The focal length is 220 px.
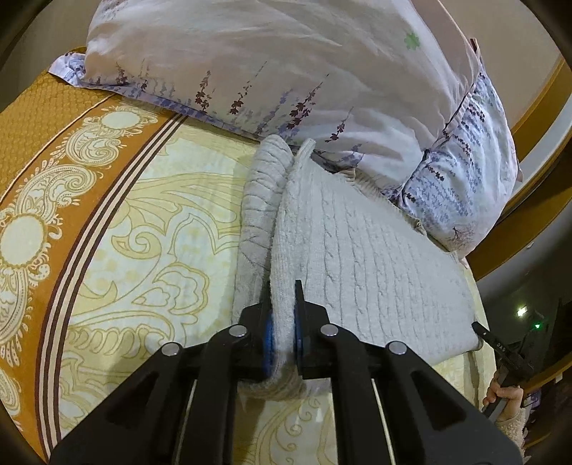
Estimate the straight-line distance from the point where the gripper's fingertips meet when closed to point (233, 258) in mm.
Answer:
39

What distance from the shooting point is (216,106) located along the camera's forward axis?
0.633 ft

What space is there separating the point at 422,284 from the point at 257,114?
0.866 feet

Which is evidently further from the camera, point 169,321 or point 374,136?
point 374,136

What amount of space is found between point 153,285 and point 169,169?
96 millimetres

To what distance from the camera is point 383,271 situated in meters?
0.18

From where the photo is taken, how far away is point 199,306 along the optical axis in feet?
0.36

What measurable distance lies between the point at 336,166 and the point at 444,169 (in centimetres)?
20.9

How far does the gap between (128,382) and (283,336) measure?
6.8 centimetres

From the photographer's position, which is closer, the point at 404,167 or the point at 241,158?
the point at 241,158

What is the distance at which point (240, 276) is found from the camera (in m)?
0.13

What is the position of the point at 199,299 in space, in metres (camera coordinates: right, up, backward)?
(-0.047, -0.037, -0.112)

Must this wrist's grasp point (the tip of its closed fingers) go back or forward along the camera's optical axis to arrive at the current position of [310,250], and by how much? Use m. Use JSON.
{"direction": "forward", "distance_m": 0.027}

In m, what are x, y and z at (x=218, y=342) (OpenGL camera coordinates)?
(-0.024, -0.040, -0.070)

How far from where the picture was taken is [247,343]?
0.07 metres

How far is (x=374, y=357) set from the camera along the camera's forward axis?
0.226 feet

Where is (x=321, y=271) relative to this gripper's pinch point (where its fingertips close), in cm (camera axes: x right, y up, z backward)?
(2.6, 0.7, -2.0)

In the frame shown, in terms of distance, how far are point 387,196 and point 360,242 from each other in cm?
17.8

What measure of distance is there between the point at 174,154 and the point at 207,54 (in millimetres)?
98

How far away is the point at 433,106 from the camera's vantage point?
217 mm

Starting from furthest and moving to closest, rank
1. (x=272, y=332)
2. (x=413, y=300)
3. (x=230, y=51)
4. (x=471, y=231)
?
1. (x=471, y=231)
2. (x=413, y=300)
3. (x=230, y=51)
4. (x=272, y=332)

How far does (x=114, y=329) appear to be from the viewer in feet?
0.25

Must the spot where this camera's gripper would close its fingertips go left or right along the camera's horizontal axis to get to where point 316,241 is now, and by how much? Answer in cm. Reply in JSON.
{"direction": "right", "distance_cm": 2.4}

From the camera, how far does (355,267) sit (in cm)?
16.9

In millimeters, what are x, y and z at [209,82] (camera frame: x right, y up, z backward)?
(-71, 142, -165)

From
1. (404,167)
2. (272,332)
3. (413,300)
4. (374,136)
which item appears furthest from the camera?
(404,167)

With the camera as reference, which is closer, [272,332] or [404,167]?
[272,332]
